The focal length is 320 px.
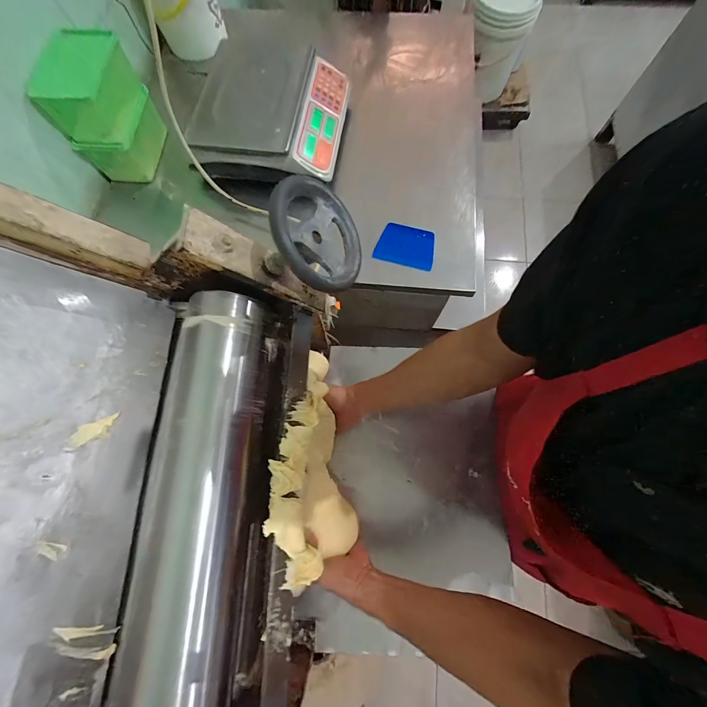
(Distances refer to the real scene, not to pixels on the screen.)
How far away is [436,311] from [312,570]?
0.599 meters

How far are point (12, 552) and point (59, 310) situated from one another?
0.855 feet

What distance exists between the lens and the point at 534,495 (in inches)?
10.64

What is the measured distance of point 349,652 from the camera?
1.868 ft

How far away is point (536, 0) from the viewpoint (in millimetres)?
1557

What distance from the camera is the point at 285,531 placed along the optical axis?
369 mm

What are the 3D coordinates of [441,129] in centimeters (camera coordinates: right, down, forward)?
(33.3, -85.1, 120.6)

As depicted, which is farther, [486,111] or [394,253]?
[486,111]

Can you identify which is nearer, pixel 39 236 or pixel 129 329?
pixel 39 236

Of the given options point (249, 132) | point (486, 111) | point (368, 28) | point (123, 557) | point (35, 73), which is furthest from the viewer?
point (486, 111)

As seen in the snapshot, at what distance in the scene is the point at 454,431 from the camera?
631 millimetres

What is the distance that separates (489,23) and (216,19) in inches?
50.50

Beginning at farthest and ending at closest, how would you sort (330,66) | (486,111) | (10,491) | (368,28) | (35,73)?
(486,111)
(368,28)
(330,66)
(35,73)
(10,491)

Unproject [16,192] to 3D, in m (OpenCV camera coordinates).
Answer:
(-0.336, -0.160, 0.317)

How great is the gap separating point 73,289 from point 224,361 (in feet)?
0.691

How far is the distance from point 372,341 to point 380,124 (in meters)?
0.773

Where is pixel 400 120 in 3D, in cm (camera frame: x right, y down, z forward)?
(16.8, -83.0, 113.2)

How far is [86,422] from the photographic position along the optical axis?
0.380 meters

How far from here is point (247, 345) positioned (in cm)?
40.0

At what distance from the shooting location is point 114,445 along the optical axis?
15.48 inches

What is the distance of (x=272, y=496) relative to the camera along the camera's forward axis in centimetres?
37.8

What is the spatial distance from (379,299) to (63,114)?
28.49 inches

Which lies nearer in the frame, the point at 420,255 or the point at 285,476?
the point at 285,476
